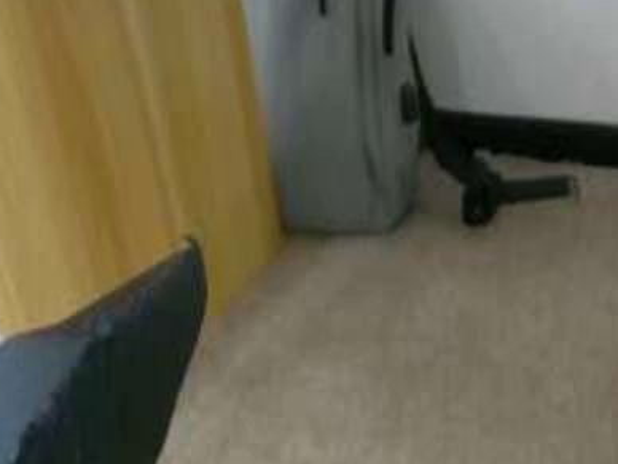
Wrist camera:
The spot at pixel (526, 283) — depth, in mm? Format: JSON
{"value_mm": 912}
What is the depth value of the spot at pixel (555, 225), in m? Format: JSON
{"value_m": 0.990}
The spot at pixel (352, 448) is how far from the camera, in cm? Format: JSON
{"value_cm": 76.5}
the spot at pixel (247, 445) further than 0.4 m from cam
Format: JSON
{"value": true}
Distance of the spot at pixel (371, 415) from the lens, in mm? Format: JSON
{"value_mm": 796}
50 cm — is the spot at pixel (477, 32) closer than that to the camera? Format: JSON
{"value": false}
